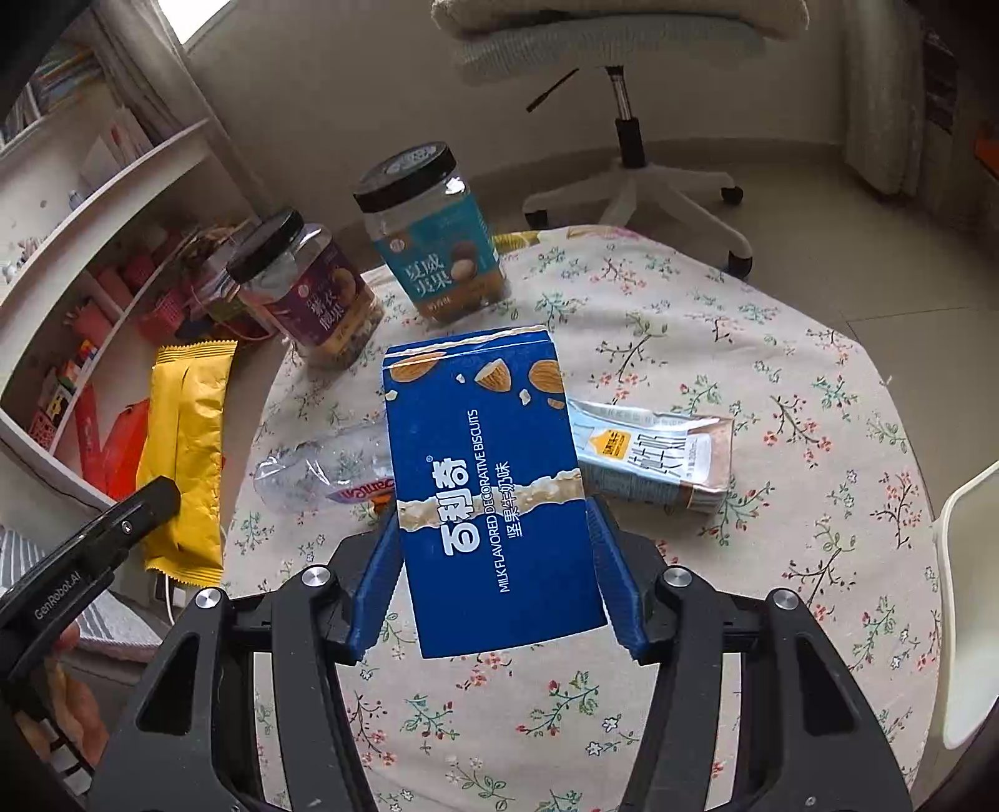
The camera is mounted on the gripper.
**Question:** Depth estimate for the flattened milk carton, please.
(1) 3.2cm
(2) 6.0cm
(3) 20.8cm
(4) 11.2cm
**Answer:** (3)

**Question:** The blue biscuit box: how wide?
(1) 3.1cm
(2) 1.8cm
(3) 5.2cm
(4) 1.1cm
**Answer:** (3)

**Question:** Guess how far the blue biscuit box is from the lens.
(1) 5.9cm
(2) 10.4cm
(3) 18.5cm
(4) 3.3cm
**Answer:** (2)

